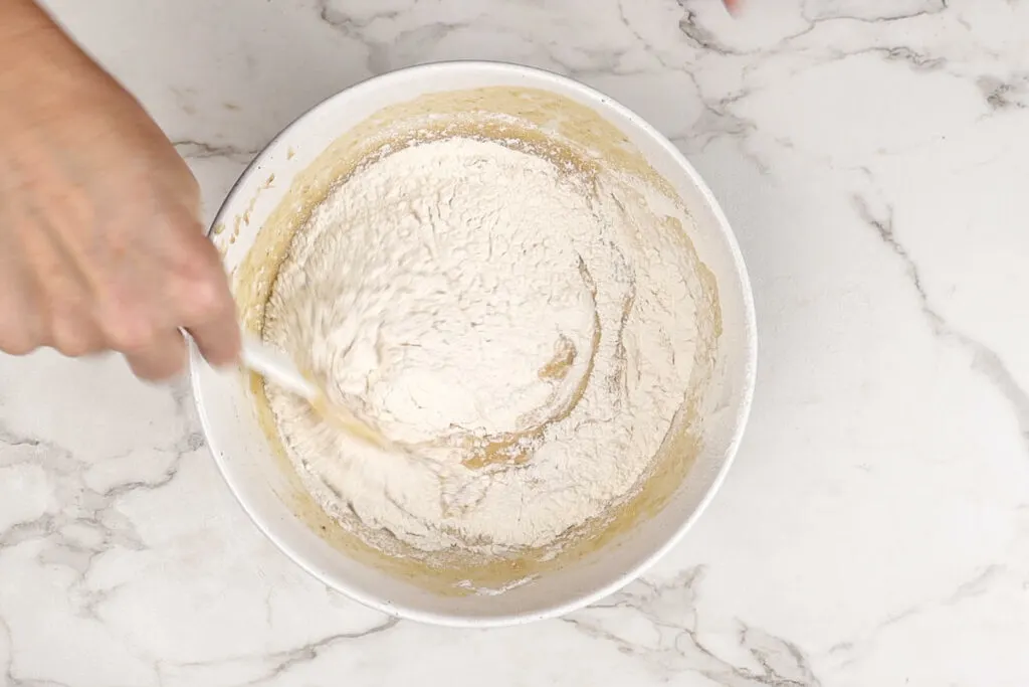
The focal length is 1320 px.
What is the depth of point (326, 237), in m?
0.637
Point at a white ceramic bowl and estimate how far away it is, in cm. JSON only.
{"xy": [266, 470], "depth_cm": 61.8}
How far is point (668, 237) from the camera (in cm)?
63.2
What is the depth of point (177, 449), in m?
0.674
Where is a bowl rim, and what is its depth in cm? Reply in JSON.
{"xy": [741, 405], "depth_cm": 60.2}
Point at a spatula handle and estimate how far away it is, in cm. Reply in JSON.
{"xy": [275, 367], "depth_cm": 60.9}
